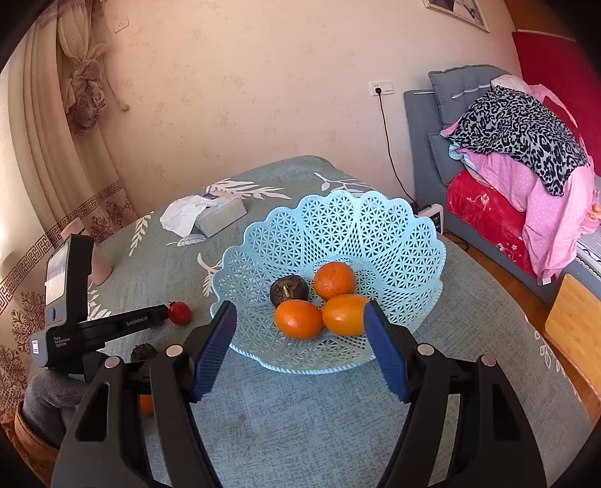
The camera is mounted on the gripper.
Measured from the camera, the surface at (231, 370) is 18.8 centimetres away.
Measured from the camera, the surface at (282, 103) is 101.1 centimetres away.
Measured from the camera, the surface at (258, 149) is 109.6 centimetres away.
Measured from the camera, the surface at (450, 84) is 89.6 centimetres away.
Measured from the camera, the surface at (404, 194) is 148.3 centimetres away.
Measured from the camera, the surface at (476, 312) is 15.3 centimetres away.
